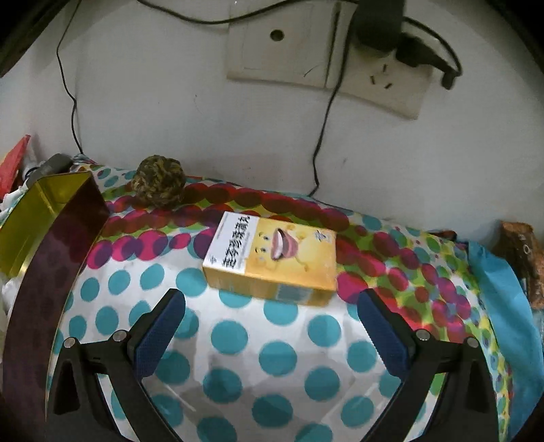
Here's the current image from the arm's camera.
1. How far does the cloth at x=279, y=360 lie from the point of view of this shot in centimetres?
11.4 cm
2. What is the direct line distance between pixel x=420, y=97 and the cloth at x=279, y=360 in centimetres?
22.6 cm
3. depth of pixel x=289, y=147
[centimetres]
18.7 cm
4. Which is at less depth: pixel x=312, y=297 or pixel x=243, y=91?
pixel x=312, y=297
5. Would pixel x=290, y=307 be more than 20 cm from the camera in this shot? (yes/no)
no
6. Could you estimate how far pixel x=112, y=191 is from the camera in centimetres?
20.6 cm
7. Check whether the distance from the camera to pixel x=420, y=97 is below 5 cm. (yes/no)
no
